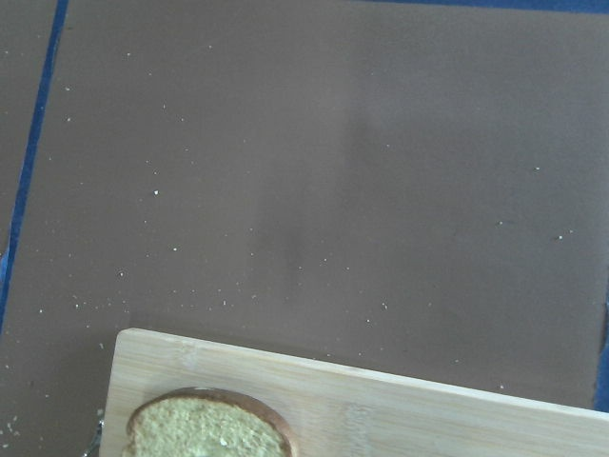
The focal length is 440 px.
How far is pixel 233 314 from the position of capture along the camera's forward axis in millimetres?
297

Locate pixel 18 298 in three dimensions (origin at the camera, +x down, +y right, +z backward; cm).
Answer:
(5.3, -21.5, -32.9)

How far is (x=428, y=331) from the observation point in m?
0.273

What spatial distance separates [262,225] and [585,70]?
0.223 m

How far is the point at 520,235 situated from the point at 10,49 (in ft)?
1.317

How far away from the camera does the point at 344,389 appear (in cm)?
26.5

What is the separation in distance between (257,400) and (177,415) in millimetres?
48

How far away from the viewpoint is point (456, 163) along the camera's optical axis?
0.278 meters

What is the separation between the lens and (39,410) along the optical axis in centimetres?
31.8

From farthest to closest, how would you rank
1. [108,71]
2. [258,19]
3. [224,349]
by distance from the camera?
[108,71] → [258,19] → [224,349]

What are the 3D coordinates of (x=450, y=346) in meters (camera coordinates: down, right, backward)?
(0.073, 0.089, -0.270)

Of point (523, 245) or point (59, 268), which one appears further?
point (59, 268)

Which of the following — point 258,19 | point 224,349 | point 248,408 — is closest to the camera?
point 248,408

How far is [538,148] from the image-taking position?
0.269 m

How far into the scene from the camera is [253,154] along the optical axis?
0.302 m

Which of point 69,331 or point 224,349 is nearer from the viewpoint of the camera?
point 224,349

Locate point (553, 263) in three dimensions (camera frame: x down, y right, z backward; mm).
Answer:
(22, 148, -263)

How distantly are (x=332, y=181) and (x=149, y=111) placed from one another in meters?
0.145

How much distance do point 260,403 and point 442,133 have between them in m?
0.203

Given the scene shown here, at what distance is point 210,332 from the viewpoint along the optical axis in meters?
0.299

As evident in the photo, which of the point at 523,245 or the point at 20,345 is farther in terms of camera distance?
the point at 20,345

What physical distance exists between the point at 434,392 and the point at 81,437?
0.245 metres

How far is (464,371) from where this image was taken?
0.878 feet
